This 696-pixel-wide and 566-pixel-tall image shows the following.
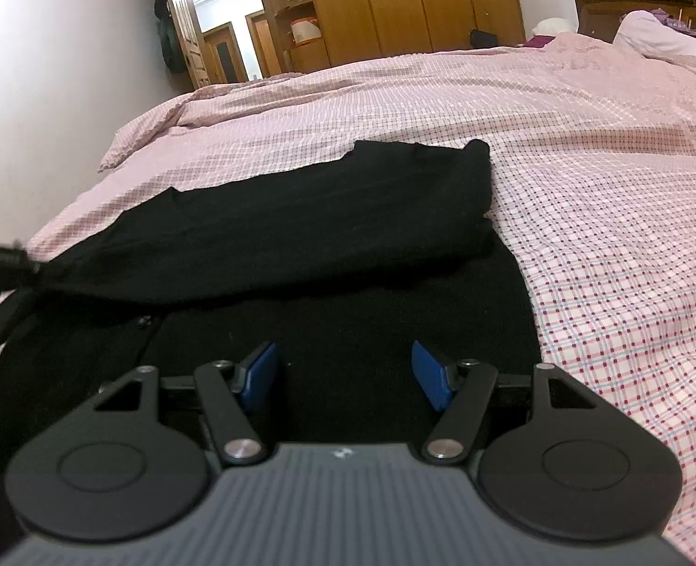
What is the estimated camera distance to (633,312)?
0.415 feet

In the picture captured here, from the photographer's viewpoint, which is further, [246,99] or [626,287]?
[246,99]

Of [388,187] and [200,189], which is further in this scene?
[200,189]

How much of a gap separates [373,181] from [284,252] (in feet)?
0.40

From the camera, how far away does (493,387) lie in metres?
0.08

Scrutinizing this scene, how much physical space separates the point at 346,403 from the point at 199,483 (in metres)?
0.09

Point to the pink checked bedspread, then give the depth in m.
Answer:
(595, 210), 0.197 m

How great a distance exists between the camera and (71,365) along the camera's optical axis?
0.559ft

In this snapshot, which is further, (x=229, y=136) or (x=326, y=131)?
(x=229, y=136)

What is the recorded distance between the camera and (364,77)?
84.8 centimetres

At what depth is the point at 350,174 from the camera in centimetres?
32.1

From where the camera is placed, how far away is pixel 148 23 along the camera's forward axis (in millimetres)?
2001

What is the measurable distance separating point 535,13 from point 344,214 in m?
2.91

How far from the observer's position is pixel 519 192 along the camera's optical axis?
23.7 cm

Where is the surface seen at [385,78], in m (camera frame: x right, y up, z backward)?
(0.106, 0.567, -0.834)

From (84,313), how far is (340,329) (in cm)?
19.7

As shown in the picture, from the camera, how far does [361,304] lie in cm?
17.8

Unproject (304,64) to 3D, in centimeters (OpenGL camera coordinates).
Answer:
(-37.4, 187.1, -252.4)
